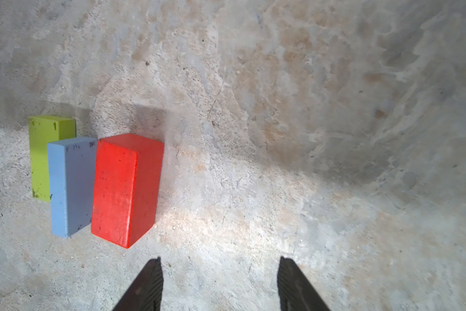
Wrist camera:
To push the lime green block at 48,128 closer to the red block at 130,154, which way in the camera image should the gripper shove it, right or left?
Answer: right
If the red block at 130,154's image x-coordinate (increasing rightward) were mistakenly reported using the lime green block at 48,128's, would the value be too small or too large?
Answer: too small
